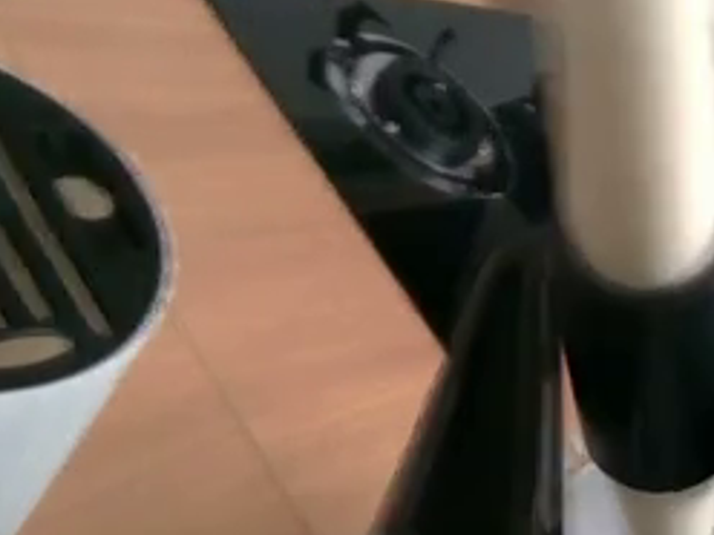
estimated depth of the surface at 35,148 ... 33.9 centimetres
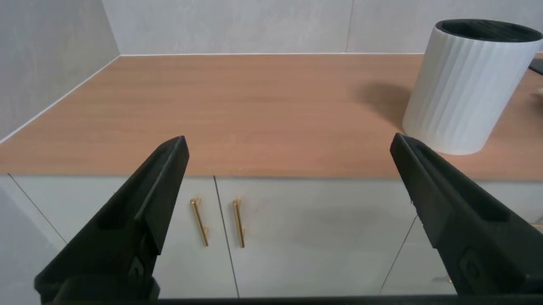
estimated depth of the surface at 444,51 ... 42.6 centimetres
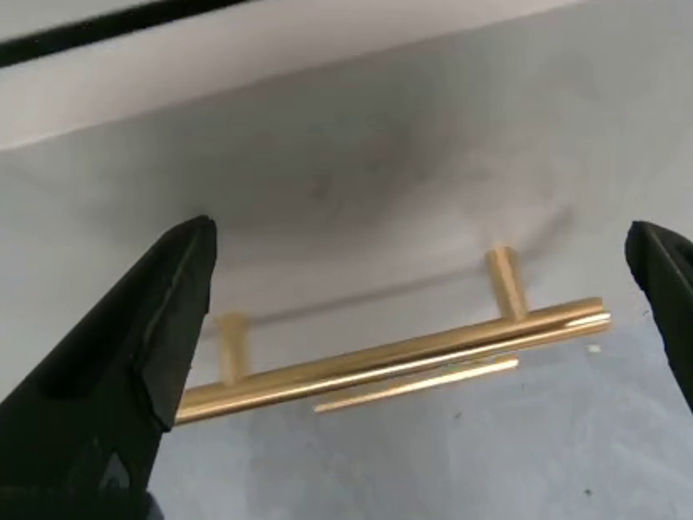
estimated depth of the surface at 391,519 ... 57.5 centimetres
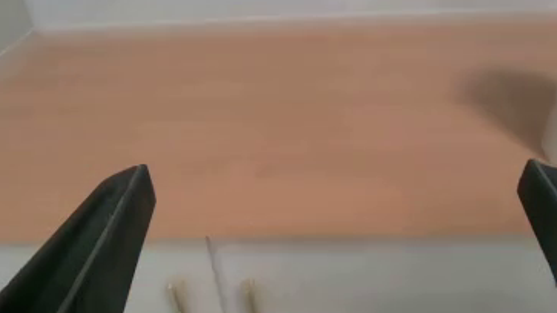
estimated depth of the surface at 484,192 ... 50.3 centimetres
